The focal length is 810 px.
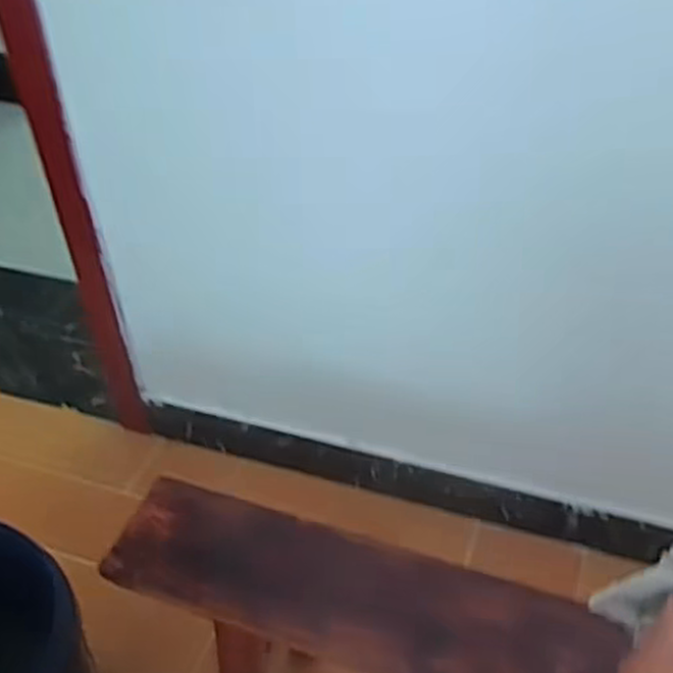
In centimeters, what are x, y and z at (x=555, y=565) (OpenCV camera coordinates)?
(32.6, 34.2, 117.4)

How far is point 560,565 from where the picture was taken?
1178 millimetres

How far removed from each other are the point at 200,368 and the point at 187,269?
194 millimetres

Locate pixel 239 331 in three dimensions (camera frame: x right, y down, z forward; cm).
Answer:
(-15.1, -0.4, 125.7)

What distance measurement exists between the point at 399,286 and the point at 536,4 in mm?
363

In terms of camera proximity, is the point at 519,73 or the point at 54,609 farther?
the point at 519,73

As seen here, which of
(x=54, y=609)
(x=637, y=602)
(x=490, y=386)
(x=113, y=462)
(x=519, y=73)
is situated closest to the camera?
(x=637, y=602)

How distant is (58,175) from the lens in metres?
1.151

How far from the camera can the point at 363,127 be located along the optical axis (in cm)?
105.1

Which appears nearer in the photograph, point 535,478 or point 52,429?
point 535,478

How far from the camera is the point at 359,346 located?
3.818 ft

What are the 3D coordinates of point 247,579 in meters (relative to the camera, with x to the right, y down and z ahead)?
(-0.096, 0.262, 0.837)

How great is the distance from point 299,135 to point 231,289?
26.2cm

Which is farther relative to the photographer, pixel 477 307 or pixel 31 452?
pixel 31 452

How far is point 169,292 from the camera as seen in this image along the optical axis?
1.267 meters

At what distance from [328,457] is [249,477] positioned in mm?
161

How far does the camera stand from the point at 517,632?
0.741 m

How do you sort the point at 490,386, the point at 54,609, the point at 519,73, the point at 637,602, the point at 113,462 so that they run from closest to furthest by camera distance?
1. the point at 637,602
2. the point at 54,609
3. the point at 519,73
4. the point at 490,386
5. the point at 113,462

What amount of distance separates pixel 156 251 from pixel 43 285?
0.755 metres

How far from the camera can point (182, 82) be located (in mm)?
1065

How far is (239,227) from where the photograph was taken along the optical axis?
1156mm

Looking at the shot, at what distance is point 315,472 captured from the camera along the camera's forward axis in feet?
4.475

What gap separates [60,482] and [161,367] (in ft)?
0.969
